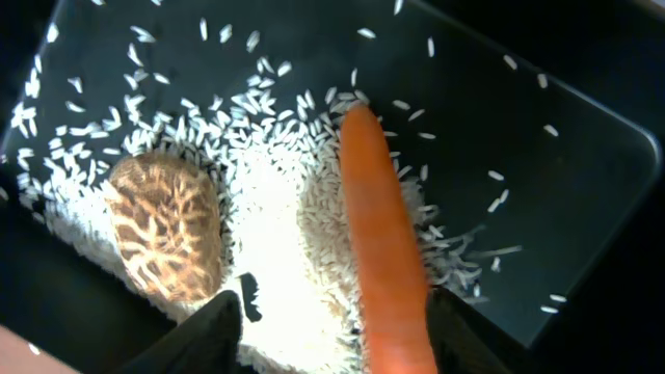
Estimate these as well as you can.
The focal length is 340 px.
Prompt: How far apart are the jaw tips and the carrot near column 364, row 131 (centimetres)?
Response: Measured from the fingertips, the carrot near column 364, row 131 is 6.7 cm away.

